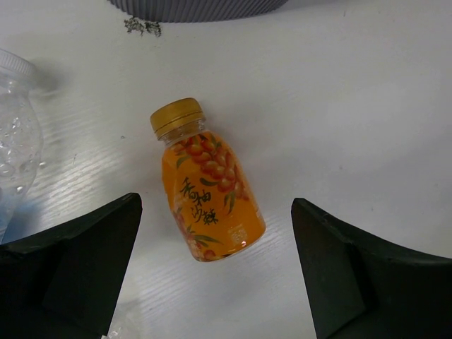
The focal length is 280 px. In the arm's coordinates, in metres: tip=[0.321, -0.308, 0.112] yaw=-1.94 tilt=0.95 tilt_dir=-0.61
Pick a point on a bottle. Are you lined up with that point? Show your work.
Bottle: at (212, 204)
Spot straight below the gripper: (197, 198)
Offset right in the image ≈ 0.010 m
Offset up in the image ≈ -0.005 m
Image right, in the arm's axes = (cos(yaw), sin(yaw)) = (cos(-1.94), sin(-1.94)) = (-0.361, -0.933)
Image up, in the arm's axes = (-sin(yaw), cos(yaw)) = (0.933, -0.361)
Move = offset right * image right + offset up * image up = 0.010 * (-0.361, -0.933) + (-0.005) * (0.933, -0.361) = (-0.008, -0.008) m
New position = tip + move = (0.321, -0.308) + (-0.008, -0.008) = (0.313, -0.316) m
Length of the move = sqrt((-0.008)^2 + (-0.008)^2) = 0.011 m
Lined up (within 0.02 m)? 0.011 < 0.02, so yes
